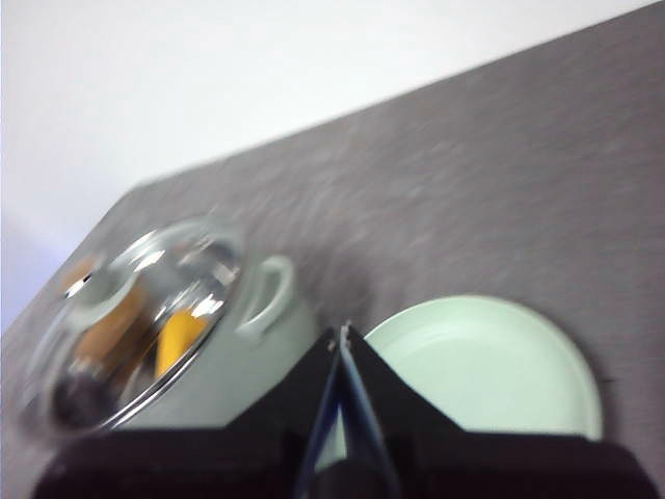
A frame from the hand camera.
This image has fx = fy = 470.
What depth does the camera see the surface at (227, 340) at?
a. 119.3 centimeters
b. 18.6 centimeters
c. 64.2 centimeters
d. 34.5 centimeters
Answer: d
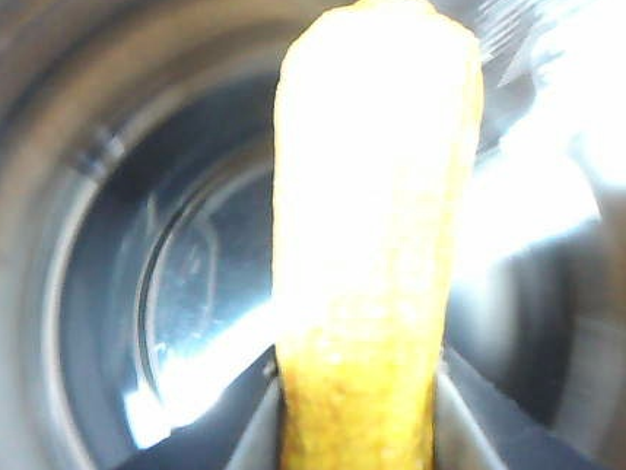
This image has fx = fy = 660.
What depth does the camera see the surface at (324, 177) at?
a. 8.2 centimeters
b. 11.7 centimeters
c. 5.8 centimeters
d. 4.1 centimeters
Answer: b
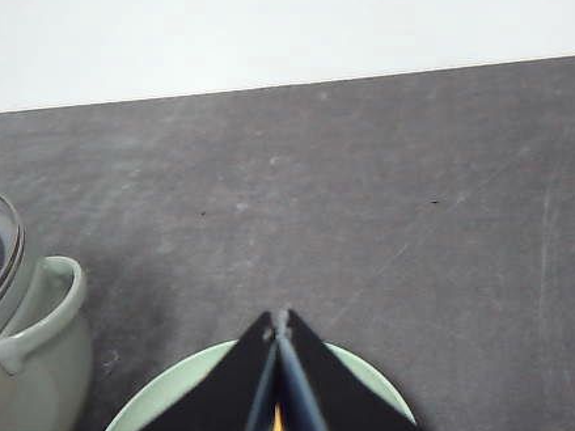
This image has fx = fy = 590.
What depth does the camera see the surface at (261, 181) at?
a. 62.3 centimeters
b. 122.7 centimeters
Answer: a
